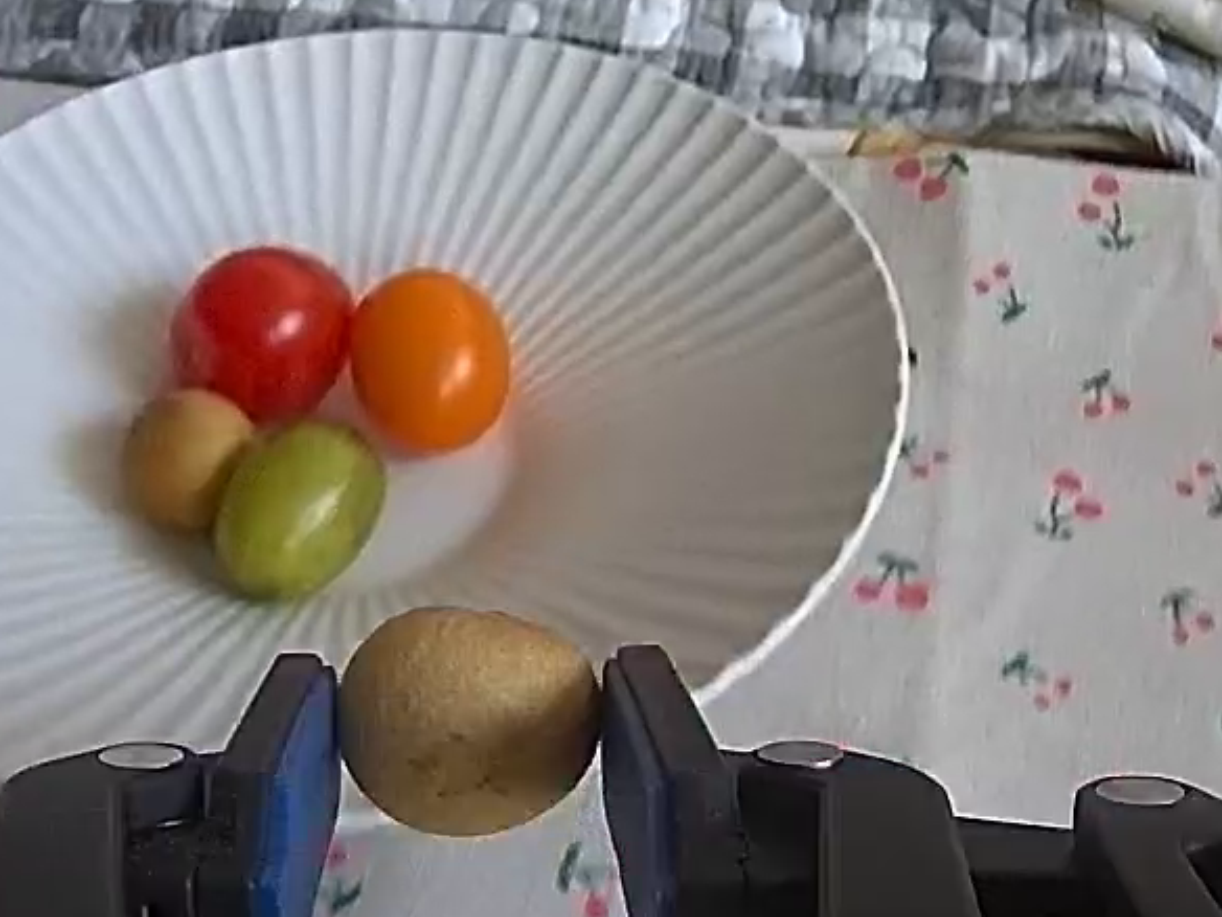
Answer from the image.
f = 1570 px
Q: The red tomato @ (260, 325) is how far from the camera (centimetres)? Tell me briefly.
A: Close to 30 centimeters.
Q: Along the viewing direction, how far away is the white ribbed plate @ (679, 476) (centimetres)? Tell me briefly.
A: Somewhere near 28 centimeters.
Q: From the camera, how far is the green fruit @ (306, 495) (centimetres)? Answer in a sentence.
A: I'd estimate 27 centimeters.
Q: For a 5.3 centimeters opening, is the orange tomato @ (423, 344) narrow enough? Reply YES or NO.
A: YES
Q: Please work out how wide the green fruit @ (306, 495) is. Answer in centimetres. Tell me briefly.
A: Looks like 3 centimeters.
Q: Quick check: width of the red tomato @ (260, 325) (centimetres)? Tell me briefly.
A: Around 3 centimeters, I'd say.
